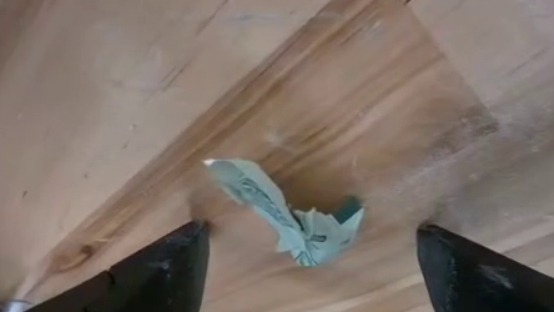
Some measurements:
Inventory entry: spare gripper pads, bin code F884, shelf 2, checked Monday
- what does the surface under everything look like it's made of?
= It looks like wood.
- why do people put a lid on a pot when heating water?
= A lid keeps heat in, so the water boils sooner.
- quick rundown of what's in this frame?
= A crumpled, pale green and white scrap with dark printing lies on a light brown surface with visible grain. Two black gripper fingers reach in from the bottom, one on each side of it. The fingers are open and nothing is between their tips yet.
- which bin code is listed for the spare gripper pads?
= The bin code is F884.
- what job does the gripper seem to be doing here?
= Picking up a crumpled scrap
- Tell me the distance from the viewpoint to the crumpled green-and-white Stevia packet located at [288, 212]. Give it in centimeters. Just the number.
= 9.8
